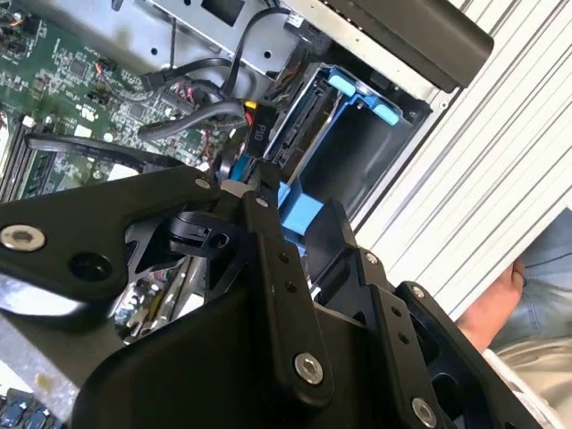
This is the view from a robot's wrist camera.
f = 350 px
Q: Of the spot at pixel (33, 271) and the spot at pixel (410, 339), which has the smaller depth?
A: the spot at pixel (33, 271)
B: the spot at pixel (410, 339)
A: A
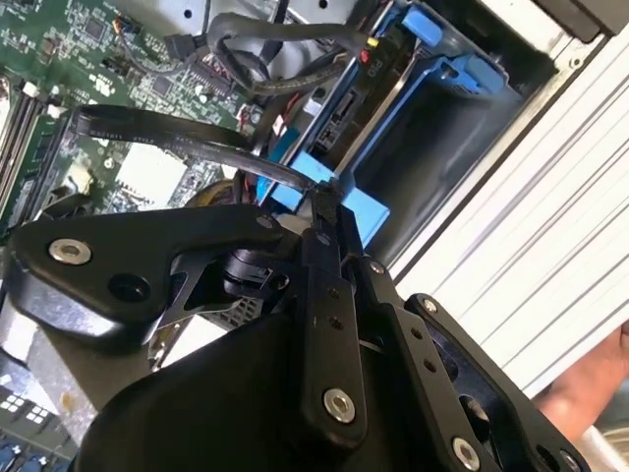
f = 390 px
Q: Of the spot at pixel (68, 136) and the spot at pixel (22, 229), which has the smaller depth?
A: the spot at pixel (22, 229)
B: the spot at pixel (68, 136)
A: A
